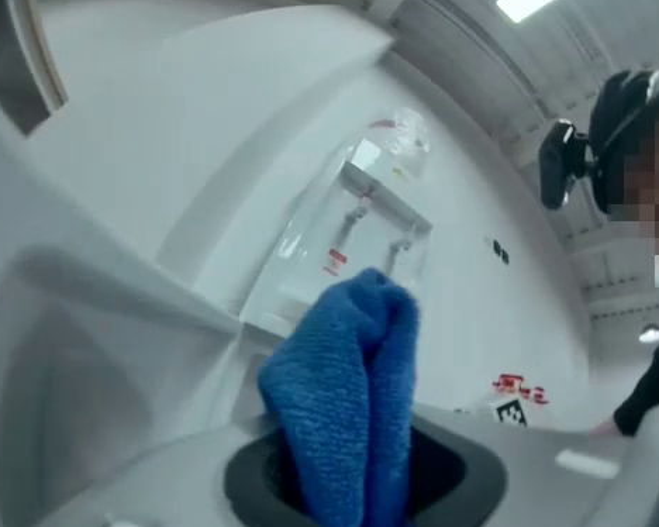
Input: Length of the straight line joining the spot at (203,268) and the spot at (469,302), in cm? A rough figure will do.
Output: 113
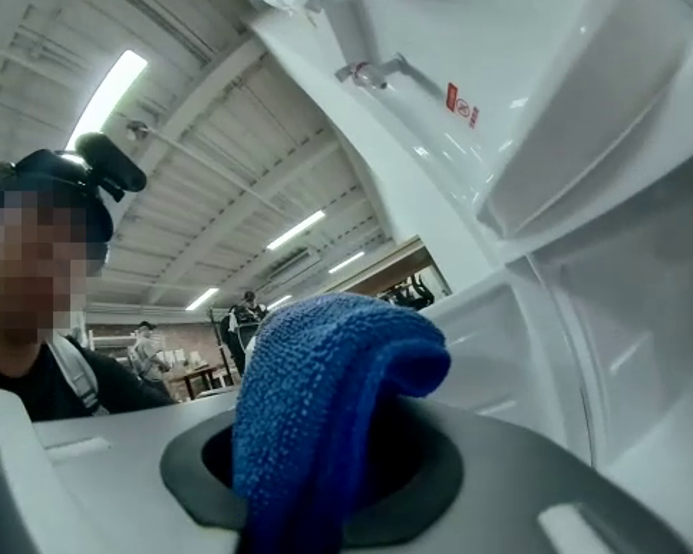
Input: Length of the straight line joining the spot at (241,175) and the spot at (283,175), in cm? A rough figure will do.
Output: 54
